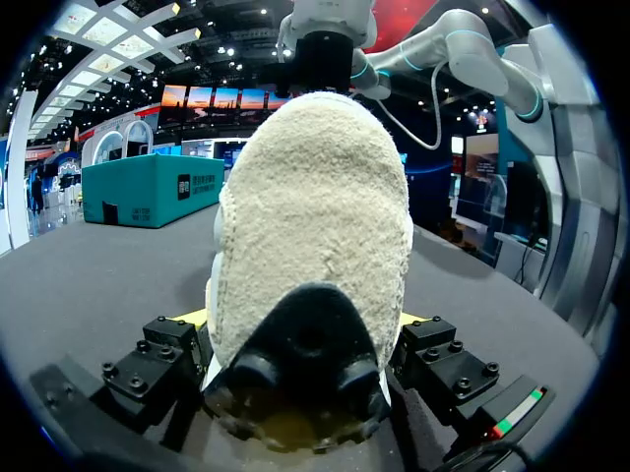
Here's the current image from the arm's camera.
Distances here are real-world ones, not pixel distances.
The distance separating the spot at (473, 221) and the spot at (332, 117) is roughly 523 centimeters.
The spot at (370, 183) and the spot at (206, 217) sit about 43 centimeters from each other.
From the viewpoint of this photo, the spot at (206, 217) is 42 centimeters away.
